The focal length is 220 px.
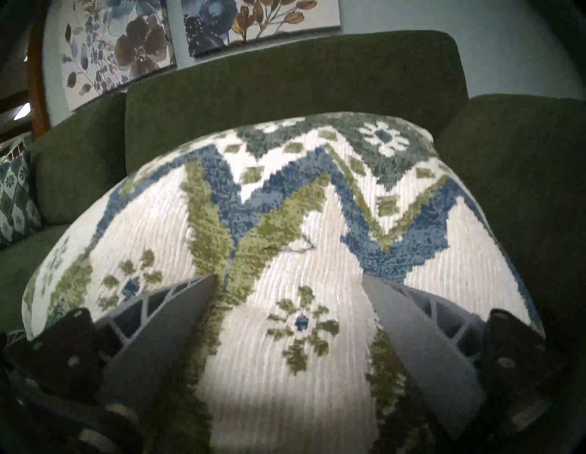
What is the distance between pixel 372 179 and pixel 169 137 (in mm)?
638

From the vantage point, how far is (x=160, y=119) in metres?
0.588

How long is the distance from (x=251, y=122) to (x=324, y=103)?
178 millimetres

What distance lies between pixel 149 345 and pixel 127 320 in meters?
0.012

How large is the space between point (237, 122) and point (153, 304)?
54.9cm

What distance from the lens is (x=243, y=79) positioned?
0.531 m

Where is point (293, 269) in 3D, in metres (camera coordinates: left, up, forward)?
(-0.002, -0.021, 0.102)

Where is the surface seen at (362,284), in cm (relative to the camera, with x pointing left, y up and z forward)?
(-3.3, -2.7, 9.9)

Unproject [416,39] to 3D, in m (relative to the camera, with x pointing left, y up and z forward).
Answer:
(-0.309, 0.454, 0.447)

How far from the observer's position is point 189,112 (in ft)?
1.857

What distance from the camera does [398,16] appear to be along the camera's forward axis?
2.131 ft

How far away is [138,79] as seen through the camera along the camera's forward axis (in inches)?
35.29

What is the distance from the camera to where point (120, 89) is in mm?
930

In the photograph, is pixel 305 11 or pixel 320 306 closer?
pixel 320 306

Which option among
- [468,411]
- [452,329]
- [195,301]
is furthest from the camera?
[195,301]

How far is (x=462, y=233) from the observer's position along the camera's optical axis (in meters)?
0.099

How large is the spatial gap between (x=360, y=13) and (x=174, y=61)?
787 mm

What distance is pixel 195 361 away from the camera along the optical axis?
0.077 m

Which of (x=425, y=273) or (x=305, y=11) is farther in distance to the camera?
(x=305, y=11)

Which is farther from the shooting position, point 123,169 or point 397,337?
point 123,169

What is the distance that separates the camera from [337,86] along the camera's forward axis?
1.576ft

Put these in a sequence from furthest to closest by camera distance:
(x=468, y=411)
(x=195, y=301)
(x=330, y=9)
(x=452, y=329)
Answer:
(x=330, y=9)
(x=195, y=301)
(x=452, y=329)
(x=468, y=411)

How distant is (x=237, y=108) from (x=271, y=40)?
477 mm
